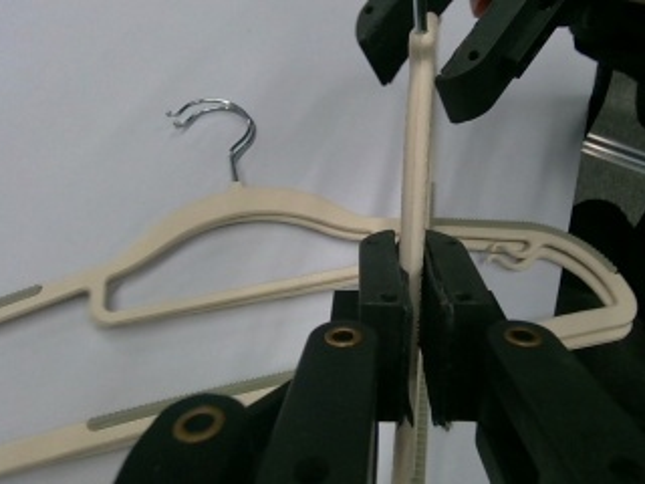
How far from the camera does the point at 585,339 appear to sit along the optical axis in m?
0.22

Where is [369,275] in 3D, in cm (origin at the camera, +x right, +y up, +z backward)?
(1.0, -0.7, -8.6)

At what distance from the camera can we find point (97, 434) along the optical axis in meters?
0.20

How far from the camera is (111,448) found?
19.5 cm

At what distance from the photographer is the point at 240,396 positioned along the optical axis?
200 millimetres

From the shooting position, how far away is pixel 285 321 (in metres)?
0.23

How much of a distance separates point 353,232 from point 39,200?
183 mm

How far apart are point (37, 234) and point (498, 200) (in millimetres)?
273

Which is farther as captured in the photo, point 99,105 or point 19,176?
point 99,105

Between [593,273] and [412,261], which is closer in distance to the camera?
[412,261]

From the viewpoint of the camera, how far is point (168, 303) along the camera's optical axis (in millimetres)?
230

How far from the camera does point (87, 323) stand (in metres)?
0.23

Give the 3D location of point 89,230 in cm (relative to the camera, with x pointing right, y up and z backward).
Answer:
(-12.9, 0.6, -25.6)

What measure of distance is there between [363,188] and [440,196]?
0.163 feet

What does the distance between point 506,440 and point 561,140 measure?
0.30 meters

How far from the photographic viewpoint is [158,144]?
0.29m

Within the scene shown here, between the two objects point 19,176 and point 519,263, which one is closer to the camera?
point 519,263

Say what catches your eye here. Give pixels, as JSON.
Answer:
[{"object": "cream hanger", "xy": [418, 160]}]
